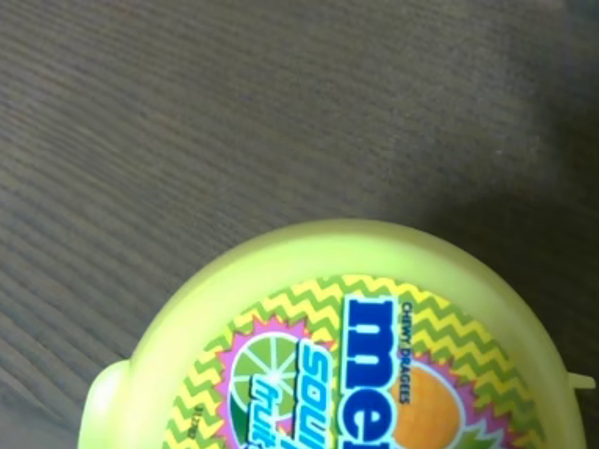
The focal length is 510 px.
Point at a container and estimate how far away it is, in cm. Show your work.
Location: (333, 423)
Endpoints: (90, 392), (573, 392)
Span in the image = 573 - 90 = 483 px
Actual span ≈ 6.4 cm
Depth = focal length · actual span / span in the image = 510 · 6.4 / 483 = 6.8 cm
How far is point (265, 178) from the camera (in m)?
0.160
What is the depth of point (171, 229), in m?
0.164
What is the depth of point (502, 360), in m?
0.065
